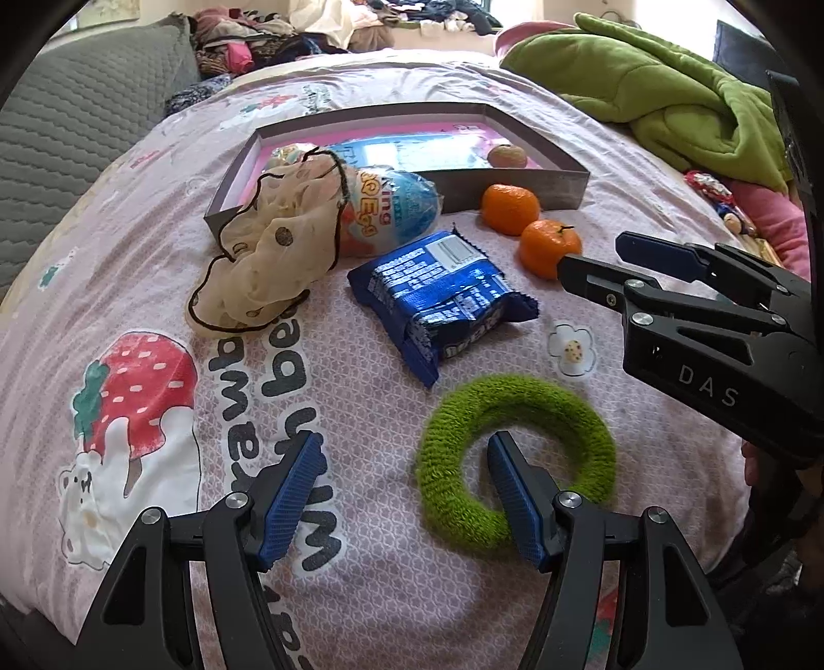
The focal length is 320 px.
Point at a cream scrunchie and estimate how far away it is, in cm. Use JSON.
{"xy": [273, 253], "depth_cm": 11.8}
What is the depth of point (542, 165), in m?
0.255
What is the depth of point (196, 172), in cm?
27.2
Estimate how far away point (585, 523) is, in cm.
6.2
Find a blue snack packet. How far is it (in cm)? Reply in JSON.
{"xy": [438, 294], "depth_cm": 13.1}
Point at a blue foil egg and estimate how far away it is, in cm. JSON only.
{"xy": [392, 212], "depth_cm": 14.9}
